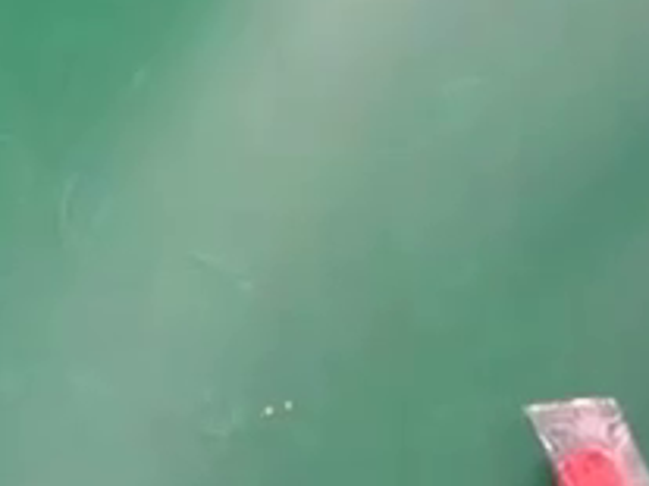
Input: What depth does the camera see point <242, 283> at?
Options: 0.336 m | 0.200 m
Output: 0.336 m
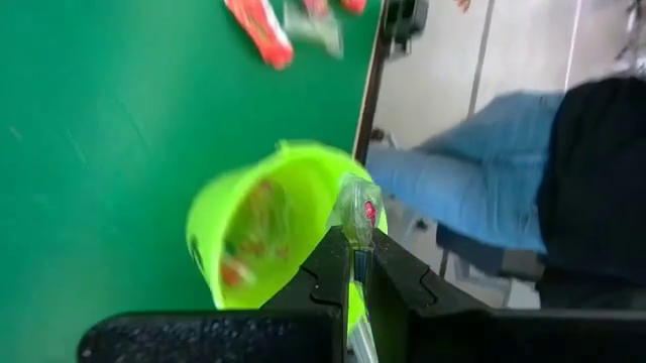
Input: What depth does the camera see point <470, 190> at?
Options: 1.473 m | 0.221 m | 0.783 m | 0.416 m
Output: 0.783 m
